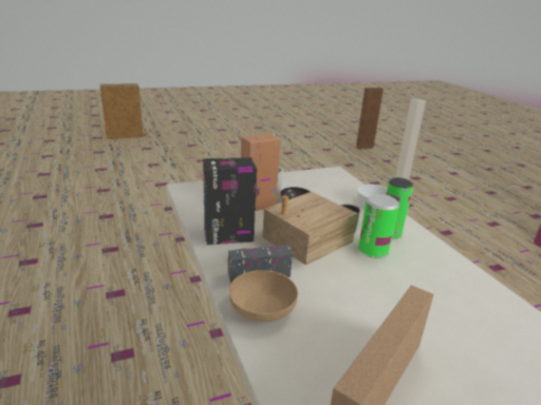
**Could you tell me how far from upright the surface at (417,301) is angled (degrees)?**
90

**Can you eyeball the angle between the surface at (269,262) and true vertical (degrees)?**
1

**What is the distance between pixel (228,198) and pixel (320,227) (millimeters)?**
195

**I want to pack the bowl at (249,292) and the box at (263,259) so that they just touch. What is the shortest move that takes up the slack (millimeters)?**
17

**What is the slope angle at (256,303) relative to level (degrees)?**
0

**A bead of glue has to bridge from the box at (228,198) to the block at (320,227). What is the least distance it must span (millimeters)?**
22

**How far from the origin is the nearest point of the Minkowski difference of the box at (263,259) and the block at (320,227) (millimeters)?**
38

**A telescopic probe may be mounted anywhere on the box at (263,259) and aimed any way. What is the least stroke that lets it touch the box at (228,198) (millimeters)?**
104

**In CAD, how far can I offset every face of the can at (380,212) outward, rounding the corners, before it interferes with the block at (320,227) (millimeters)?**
18

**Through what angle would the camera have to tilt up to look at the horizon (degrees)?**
26

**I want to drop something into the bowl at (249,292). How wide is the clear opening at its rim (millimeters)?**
114

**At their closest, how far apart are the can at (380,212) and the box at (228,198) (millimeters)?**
226

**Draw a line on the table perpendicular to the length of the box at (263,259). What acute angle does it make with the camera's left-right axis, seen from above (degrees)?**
75

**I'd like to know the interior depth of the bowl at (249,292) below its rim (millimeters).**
34

